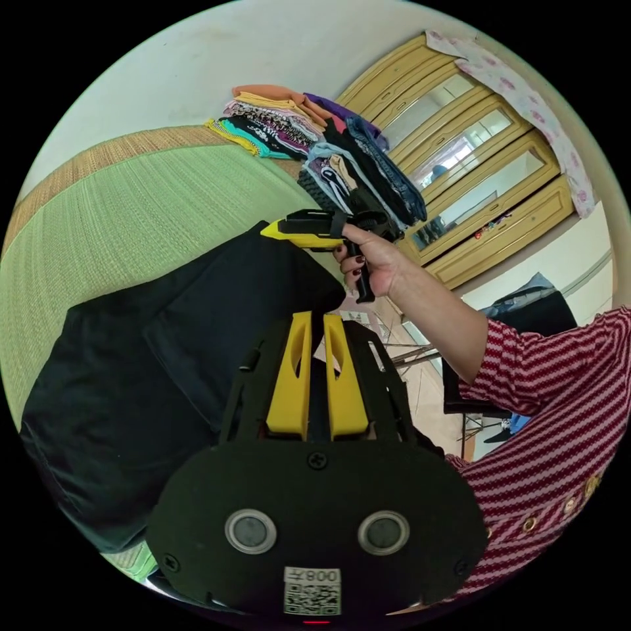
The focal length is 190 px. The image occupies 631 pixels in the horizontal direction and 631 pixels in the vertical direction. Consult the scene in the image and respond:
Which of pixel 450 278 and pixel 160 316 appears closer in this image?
pixel 160 316

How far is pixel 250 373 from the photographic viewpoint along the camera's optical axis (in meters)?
0.08

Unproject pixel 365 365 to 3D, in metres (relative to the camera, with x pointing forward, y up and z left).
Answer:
(0.086, -0.021, -0.023)

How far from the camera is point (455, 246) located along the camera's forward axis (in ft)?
3.91

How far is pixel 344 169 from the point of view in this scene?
1.483ft

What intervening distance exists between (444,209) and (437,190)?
150 millimetres

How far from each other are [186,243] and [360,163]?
1.712 ft

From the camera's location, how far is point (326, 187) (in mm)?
525

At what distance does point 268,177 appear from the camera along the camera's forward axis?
18.90 inches

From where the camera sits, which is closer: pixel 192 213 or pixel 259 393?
pixel 259 393

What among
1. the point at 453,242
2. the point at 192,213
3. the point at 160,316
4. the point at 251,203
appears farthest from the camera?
the point at 453,242

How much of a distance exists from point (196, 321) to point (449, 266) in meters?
1.81

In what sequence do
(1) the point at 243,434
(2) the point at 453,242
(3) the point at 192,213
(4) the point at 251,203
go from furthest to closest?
(2) the point at 453,242 > (4) the point at 251,203 > (3) the point at 192,213 > (1) the point at 243,434

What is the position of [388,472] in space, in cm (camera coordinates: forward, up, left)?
(4.2, -4.5, -2.1)

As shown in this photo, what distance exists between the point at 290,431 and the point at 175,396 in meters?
0.20

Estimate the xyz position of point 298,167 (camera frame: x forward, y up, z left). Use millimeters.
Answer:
(641, 679, 86)

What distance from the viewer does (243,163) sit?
43.7cm

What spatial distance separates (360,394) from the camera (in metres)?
0.07

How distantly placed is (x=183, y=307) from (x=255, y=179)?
46.7 cm

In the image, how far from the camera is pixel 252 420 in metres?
0.06

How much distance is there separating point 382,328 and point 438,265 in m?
0.75

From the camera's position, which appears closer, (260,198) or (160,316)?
(160,316)

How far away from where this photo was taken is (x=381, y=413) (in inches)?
2.56
